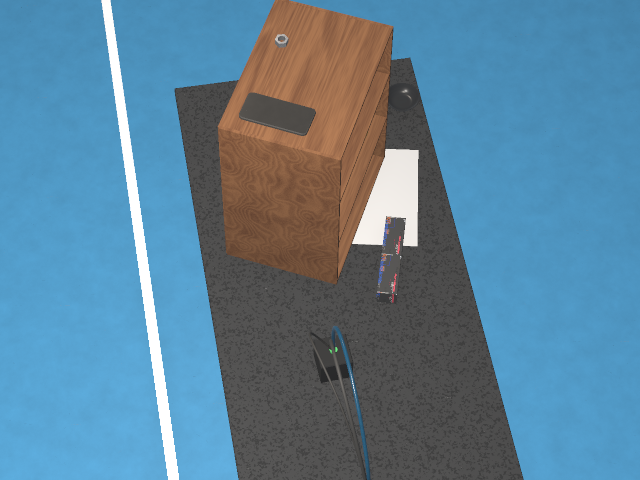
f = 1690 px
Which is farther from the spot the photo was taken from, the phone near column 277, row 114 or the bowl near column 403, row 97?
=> the bowl
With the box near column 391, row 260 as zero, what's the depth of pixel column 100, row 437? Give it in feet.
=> 2.5 ft
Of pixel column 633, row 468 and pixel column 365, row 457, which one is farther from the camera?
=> pixel column 633, row 468
